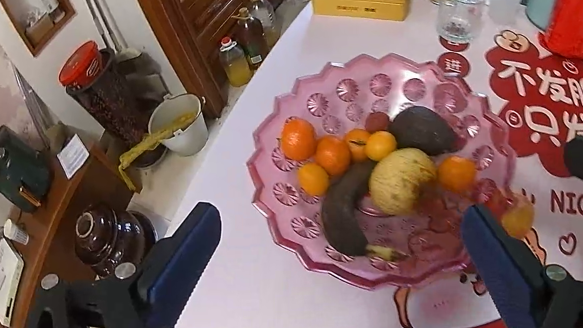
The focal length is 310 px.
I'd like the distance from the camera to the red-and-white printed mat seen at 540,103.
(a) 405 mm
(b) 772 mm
a
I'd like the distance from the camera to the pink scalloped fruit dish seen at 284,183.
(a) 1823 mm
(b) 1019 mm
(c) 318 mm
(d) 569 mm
c
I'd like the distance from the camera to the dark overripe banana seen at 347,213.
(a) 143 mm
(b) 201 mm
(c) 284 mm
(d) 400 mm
c
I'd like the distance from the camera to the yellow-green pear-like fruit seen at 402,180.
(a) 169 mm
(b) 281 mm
b
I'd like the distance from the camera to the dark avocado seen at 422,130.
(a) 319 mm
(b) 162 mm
a
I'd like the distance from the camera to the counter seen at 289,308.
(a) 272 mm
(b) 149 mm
a
